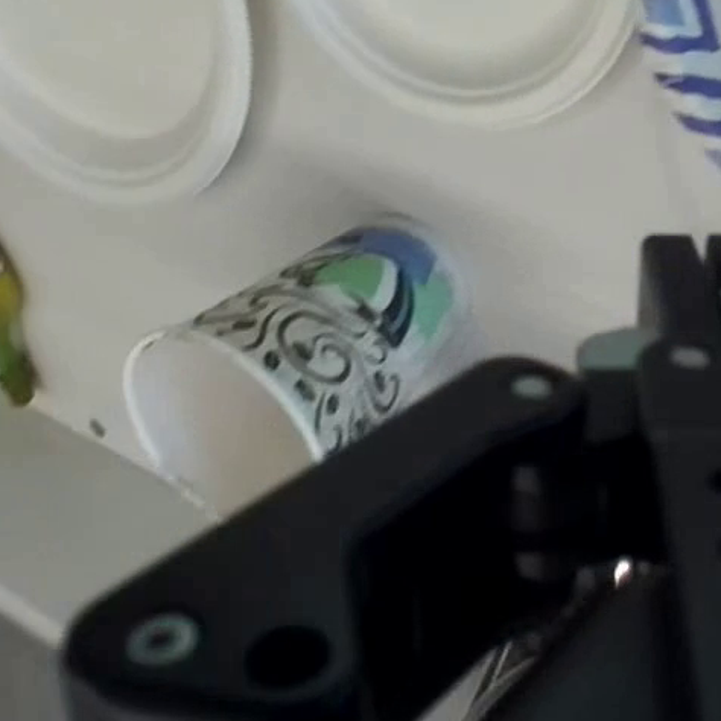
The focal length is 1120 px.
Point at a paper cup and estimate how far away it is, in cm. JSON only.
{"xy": [279, 387], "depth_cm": 35.1}
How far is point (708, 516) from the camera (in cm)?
9.3
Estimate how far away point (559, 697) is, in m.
0.082
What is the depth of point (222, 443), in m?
0.410
